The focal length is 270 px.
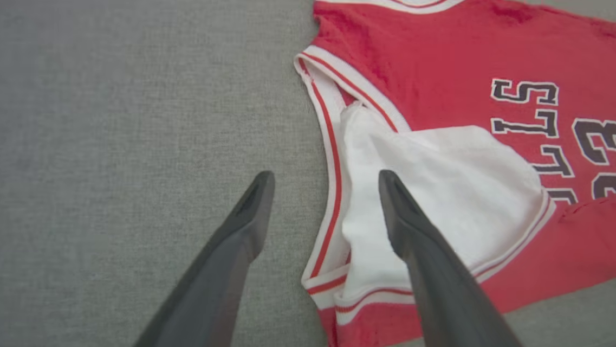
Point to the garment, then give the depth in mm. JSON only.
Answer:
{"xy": [429, 45], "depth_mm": 206}

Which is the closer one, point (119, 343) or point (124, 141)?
point (119, 343)

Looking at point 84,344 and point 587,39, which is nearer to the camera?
point 84,344

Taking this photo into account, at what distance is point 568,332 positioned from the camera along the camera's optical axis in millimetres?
168

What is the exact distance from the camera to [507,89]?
0.204 meters

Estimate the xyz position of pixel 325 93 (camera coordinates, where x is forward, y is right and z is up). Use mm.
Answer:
(184, 13, 57)

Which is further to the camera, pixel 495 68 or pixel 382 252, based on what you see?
pixel 495 68

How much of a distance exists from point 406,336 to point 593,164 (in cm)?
20.4

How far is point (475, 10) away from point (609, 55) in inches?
6.62

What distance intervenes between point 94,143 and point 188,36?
3.81 inches

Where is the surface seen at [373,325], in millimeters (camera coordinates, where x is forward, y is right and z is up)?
(146, 36, -83)

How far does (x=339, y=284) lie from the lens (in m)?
0.148

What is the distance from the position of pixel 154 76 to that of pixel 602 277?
32.9 centimetres

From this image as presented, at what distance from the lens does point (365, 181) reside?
0.484 ft

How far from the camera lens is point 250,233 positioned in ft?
0.263

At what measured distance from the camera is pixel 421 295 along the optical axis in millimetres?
70

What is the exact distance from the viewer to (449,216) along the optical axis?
0.507 feet

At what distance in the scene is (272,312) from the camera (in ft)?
0.491
